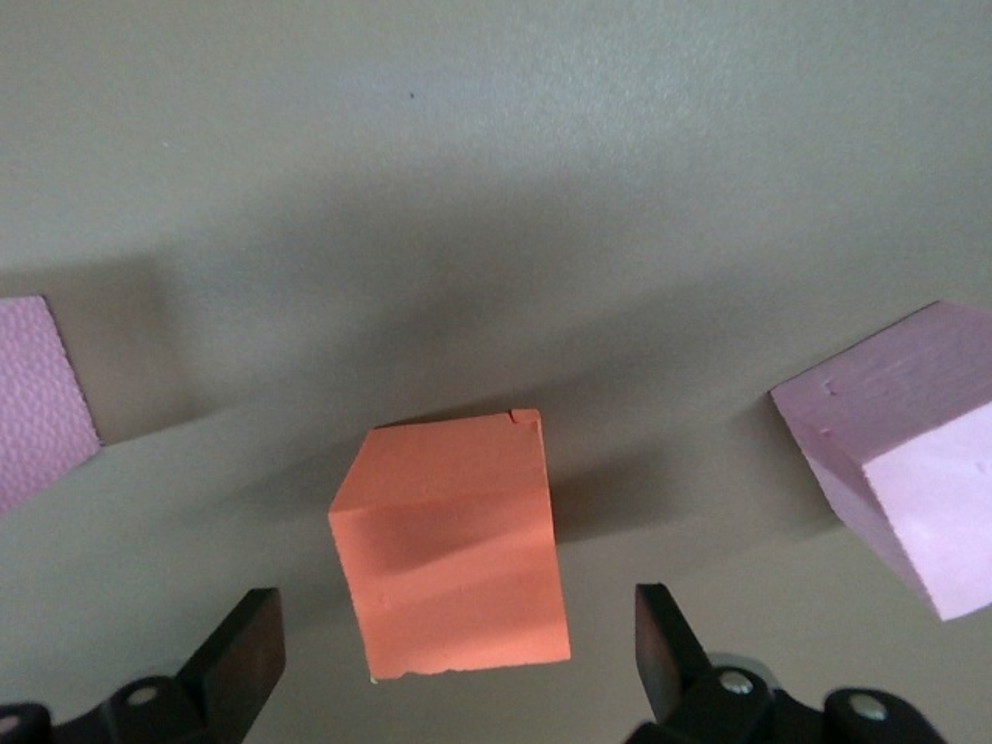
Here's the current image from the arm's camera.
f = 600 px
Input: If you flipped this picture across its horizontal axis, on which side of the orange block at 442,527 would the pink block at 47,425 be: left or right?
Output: left
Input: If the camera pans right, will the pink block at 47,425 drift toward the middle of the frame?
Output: no
